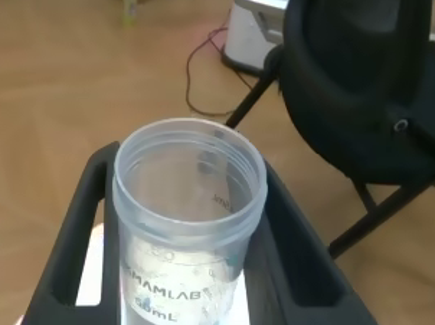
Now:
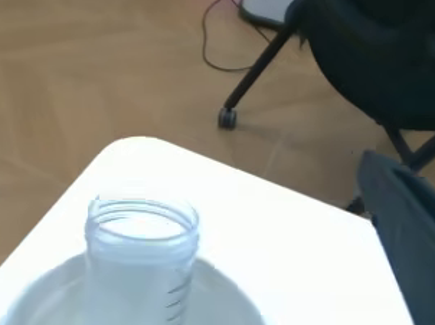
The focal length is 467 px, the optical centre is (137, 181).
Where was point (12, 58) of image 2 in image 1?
[2, 99]
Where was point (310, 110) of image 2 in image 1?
[288, 154]
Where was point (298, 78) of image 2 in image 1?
[274, 124]
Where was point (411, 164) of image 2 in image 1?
[376, 216]
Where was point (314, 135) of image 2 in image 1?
[292, 179]
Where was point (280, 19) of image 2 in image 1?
[259, 66]
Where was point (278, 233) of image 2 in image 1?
[237, 311]
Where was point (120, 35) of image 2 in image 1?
[107, 78]
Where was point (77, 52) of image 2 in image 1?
[65, 94]
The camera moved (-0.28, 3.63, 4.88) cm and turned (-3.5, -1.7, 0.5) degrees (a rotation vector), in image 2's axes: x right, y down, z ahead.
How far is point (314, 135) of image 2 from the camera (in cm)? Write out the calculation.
In image 1: (292, 179)
Lens distortion: small
With the camera's turn undone = (292, 179) rotated by (3.5, 1.7, -0.5) degrees = (308, 149)
Disparity in y = 149 - 135 = 14 px
Pixels from centre = 149 - 181 = -32 px
Depth = (focal length * move down - pixels from centre * move ahead) / disparity = (467 * 3.63 - (-32) * 4.88) / 14 = (1695.21 - (-156.16)) / 14 = 1851.37 / 14 = 132.2 cm
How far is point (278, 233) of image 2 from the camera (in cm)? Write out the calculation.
In image 1: (237, 311)
Lens distortion: small
With the camera's turn undone = (237, 311) rotated by (3.5, 1.7, -0.5) degrees = (251, 281)
Disparity in y = 281 - 233 = 48 px
Pixels from centre = 281 - 181 = 100 px
Depth = (focal length * move down - pixels from centre * move ahead) / disparity = (467 * 3.63 - 100 * 4.88) / 48 = (1695.21 - 488) / 48 = 1207.21 / 48 = 25.2 cm
